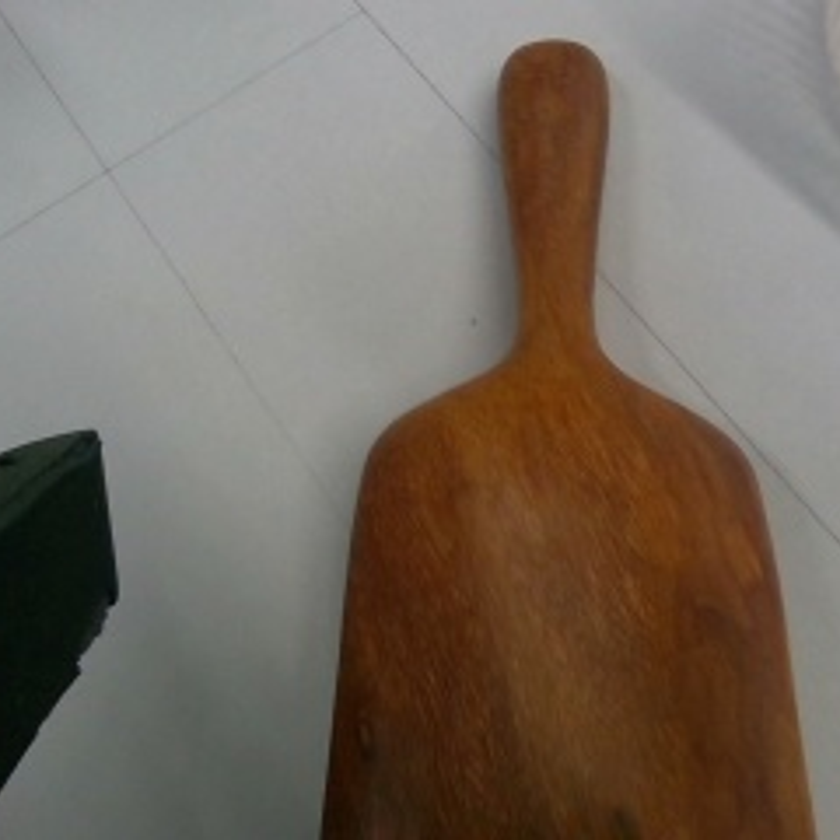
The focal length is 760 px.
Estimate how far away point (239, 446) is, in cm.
19.8
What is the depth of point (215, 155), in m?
0.224
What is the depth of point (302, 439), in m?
0.197
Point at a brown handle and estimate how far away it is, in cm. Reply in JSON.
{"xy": [554, 85], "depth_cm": 19.7}
